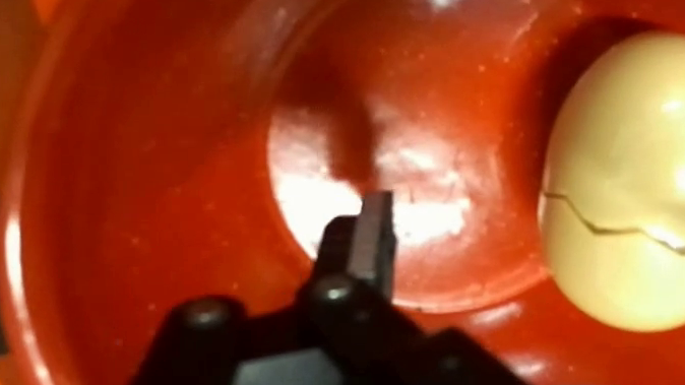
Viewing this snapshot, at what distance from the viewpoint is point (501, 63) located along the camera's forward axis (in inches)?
6.59

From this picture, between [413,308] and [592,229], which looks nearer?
[592,229]

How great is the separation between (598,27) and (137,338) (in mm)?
119

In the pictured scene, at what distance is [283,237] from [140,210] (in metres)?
0.039

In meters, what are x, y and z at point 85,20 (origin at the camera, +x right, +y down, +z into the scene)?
(-0.038, -0.026, 0.115)

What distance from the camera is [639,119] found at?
135 mm

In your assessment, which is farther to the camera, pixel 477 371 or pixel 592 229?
pixel 592 229

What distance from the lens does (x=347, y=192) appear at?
0.590ft

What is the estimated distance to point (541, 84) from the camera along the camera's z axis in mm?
170

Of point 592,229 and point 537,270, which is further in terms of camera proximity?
point 537,270

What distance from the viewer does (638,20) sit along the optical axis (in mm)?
159

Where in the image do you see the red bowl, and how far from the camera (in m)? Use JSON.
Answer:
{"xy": [20, 242], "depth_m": 0.130}

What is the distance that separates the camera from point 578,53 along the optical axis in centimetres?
16.6

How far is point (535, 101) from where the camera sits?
171 millimetres

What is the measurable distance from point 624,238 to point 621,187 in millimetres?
10

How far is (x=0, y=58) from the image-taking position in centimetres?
16.2

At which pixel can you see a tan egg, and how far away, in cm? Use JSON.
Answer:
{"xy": [654, 181], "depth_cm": 13.4}

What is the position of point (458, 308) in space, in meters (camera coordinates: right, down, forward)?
(0.031, 0.030, 0.194)
